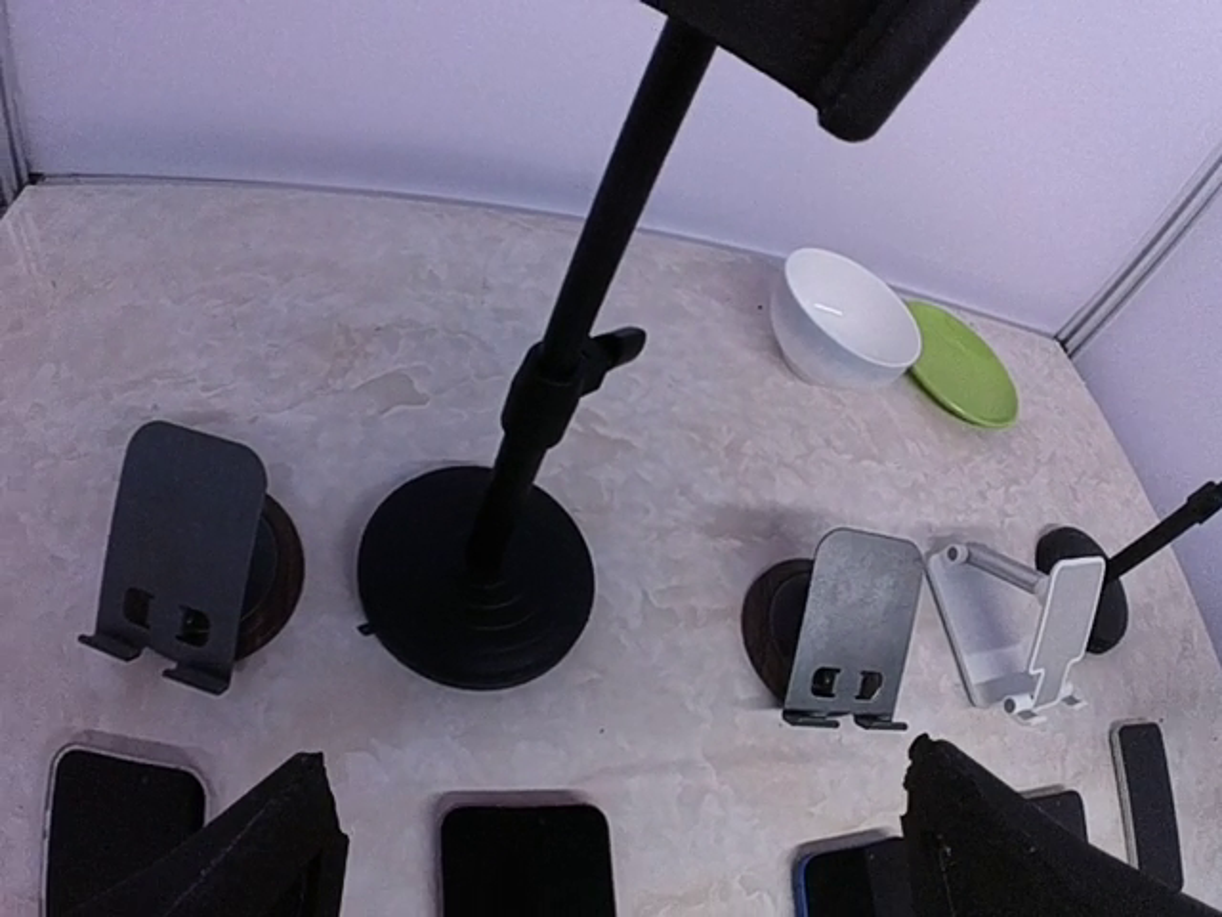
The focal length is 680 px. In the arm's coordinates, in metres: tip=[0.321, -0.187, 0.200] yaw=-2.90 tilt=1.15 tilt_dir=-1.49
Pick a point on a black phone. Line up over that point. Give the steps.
Black phone: pixel (121, 810)
Spot straight below the gripper: (464, 860)
Offset right in the picture ≈ -0.141 m
Offset up in the picture ≈ -0.008 m (as if seen from straight overhead; perspective puts the point's pixel above the landing spot)
Picture right, in the arm's axes = (cos(yaw), sin(yaw)) = (cos(-2.90), sin(-2.90)) = (-0.971, -0.239)
Picture up, in the arm's axes = (-sin(yaw), cos(yaw)) = (0.239, -0.971)
Move = offset right * picture right + offset up * picture up = -0.141 * (-0.971, -0.239) + (-0.008) * (0.239, -0.971) = (0.135, 0.041) m
Goal = tip + move = (0.321, -0.187) + (0.135, 0.041) = (0.456, -0.146) m
Length of the move = sqrt(0.135^2 + 0.041^2) = 0.141 m
Lined up to begin with (within 0.02 m)? 0.141 >= 0.02, so no
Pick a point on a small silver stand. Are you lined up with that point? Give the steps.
Small silver stand: pixel (1003, 667)
Spot straight below the gripper: (464, 860)
Offset right in the picture ≈ 0.334 m
Offset up in the picture ≈ 0.105 m
Picture right, in the arm's axes = (cos(yaw), sin(yaw)) = (cos(-2.90), sin(-2.90)) = (-0.971, -0.239)
Picture up, in the arm's axes = (-sin(yaw), cos(yaw)) = (0.239, -0.971)
Move = offset right * picture right + offset up * picture up = 0.334 * (-0.971, -0.239) + 0.105 * (0.239, -0.971) = (-0.299, -0.182) m
Goal = tip + move = (0.321, -0.187) + (-0.299, -0.182) = (0.022, -0.369) m
Length of the move = sqrt((-0.299)^2 + (-0.182)^2) = 0.350 m
Lined up (within 0.02 m)? 0.350 >= 0.02, so no
